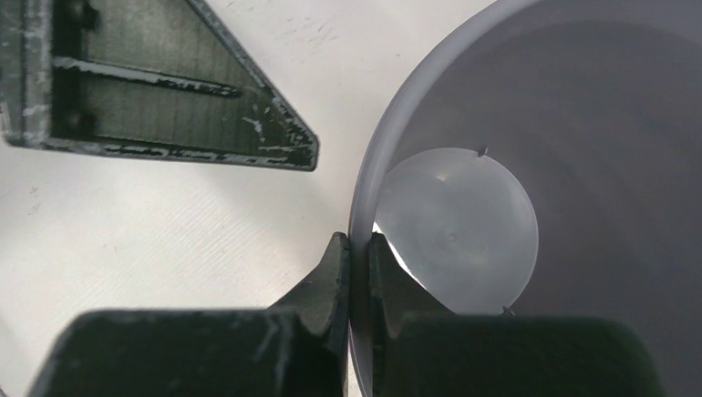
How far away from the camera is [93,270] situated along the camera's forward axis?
0.397 meters

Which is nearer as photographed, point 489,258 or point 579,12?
point 579,12

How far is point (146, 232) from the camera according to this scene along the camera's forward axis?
1.342ft

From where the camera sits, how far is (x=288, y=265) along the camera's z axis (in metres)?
0.414

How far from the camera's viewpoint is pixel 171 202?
418 mm

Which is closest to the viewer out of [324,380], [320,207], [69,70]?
[324,380]

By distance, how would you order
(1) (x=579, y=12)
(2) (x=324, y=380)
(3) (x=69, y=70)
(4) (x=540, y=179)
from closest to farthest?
1. (2) (x=324, y=380)
2. (3) (x=69, y=70)
3. (1) (x=579, y=12)
4. (4) (x=540, y=179)

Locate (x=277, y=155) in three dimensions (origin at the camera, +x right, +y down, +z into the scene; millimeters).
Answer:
(-26, -15, 143)

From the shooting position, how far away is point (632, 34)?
161 mm

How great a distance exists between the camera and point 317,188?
0.434 meters

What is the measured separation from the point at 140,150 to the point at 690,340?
0.265 m

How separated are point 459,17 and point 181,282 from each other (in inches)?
17.89

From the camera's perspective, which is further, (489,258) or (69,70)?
(489,258)

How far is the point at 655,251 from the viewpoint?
206mm

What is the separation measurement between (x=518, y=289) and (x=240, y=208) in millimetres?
288

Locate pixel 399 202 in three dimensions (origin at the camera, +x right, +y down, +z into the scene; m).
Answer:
(0.030, 0.002, 0.239)

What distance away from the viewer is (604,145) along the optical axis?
21.2cm

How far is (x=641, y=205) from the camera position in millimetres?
210

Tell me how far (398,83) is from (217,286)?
305 millimetres

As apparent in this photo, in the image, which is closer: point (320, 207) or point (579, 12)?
point (579, 12)

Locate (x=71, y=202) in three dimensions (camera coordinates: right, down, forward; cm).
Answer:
(-28.6, 0.5, 40.9)

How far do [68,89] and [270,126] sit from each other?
0.059 meters

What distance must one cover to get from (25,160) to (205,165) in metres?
0.181
